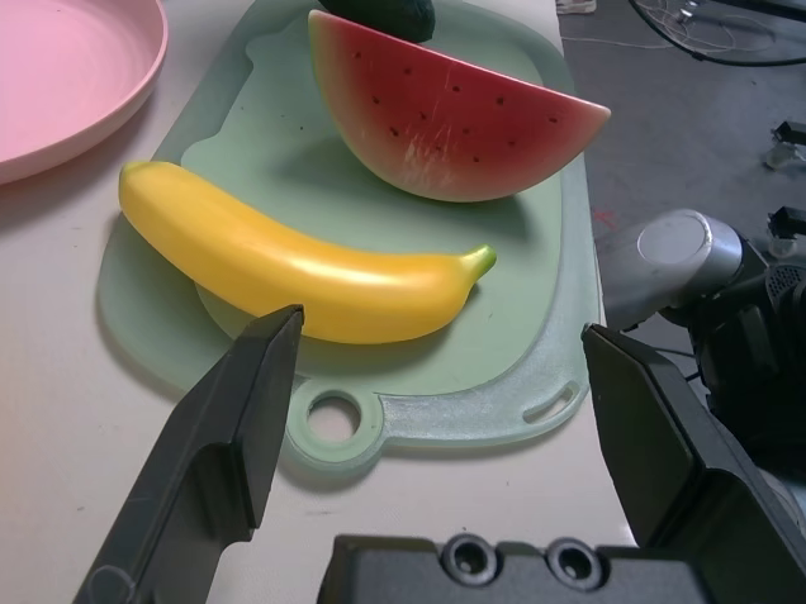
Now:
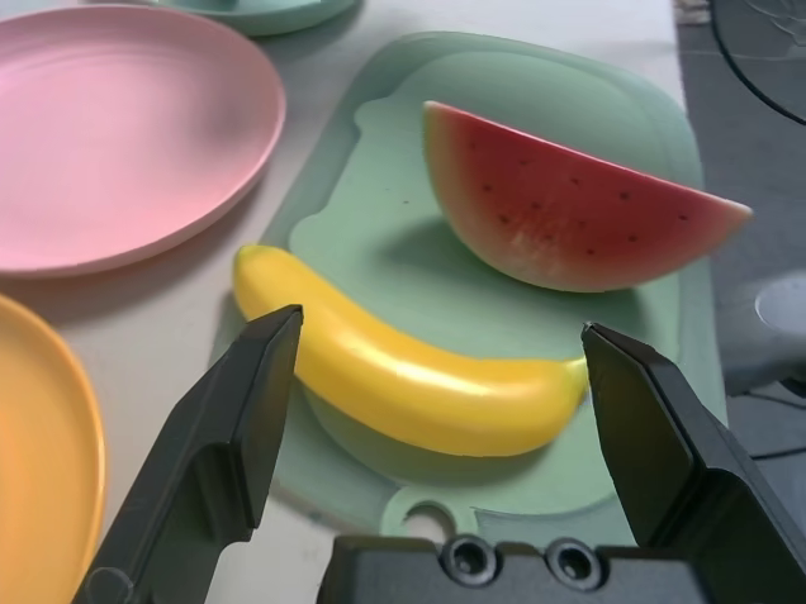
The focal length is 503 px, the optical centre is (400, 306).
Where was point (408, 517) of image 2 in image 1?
[313, 408]
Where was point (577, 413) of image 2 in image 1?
[471, 301]
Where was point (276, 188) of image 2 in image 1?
[166, 116]
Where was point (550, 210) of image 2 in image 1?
[436, 120]
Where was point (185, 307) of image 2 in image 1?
[70, 230]
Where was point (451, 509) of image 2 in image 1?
[356, 397]
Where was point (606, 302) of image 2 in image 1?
[495, 213]
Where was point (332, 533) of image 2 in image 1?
hidden
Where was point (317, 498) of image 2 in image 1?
hidden
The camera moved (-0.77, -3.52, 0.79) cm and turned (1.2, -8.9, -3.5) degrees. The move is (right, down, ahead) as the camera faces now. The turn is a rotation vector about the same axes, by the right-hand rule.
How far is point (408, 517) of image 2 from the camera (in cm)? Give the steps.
In image 1: (313, 408)
Lens distortion: small
Corrected for the turn = (313, 408) rotated by (-1.2, 8.9, 3.5) degrees = (385, 414)
Disparity in y = 414 - 517 = -103 px
Pixels from centre = 414 - 306 = 108 px
Depth = (focal length * move down - pixels from centre * move ahead) / disparity = (503 * (-3.52) - 108 * 0.79) / (-103) = (-1770.56 - 85.32) / (-103) = -1855.88 / (-103) = 18.0 cm
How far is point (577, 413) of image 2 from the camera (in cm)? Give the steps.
In image 1: (471, 301)
Lens distortion: small
Corrected for the turn = (471, 301) rotated by (-1.2, 8.9, 3.5) degrees = (553, 319)
Disparity in y = 319 - 413 = -94 px
Pixels from centre = 319 - 306 = 13 px
Depth = (focal length * move down - pixels from centre * move ahead) / disparity = (503 * (-3.52) - 13 * 0.79) / (-94) = (-1770.56 - 10.27) / (-94) = -1780.83 / (-94) = 18.9 cm
